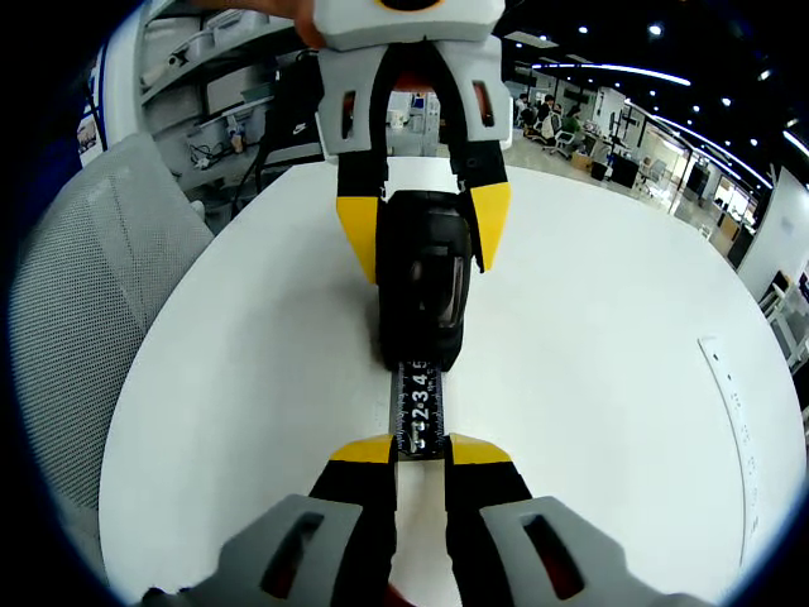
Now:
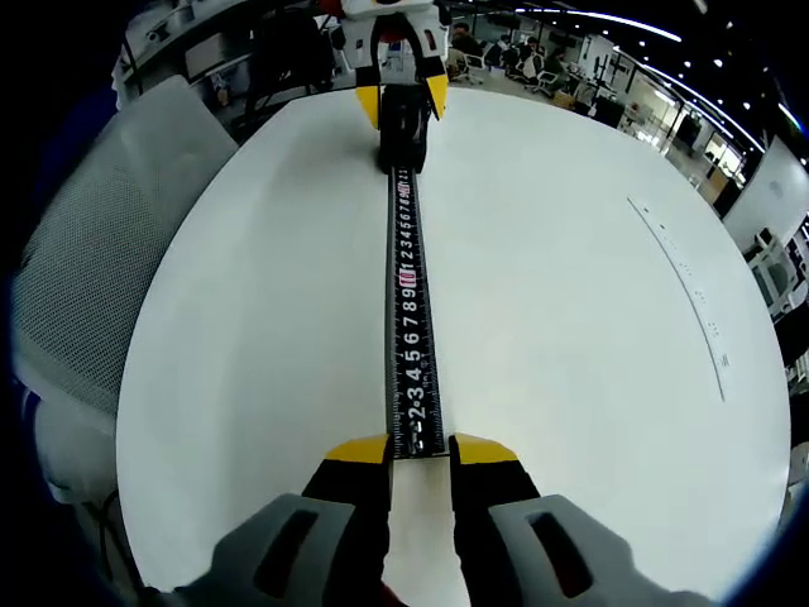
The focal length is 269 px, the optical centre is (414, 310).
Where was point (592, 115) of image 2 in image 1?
[608, 176]
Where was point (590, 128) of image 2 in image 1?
[638, 215]
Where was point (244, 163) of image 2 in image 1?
[209, 274]
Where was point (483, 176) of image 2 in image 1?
[542, 363]
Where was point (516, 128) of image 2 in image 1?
[570, 236]
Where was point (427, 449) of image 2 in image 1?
on the gripper
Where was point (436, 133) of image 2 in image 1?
hidden
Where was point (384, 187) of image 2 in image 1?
[386, 398]
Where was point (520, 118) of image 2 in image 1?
[570, 214]
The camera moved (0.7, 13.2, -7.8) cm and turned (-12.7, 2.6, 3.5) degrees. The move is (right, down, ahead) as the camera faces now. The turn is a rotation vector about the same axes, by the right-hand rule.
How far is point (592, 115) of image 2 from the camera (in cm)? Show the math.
Same point in image 1: (608, 176)
Lens distortion: too large to triangulate
Estimated depth: about 277.3 cm
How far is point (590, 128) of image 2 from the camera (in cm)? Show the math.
Same point in image 1: (638, 215)
Lens distortion: too large to triangulate
Estimated depth: about 42.9 cm
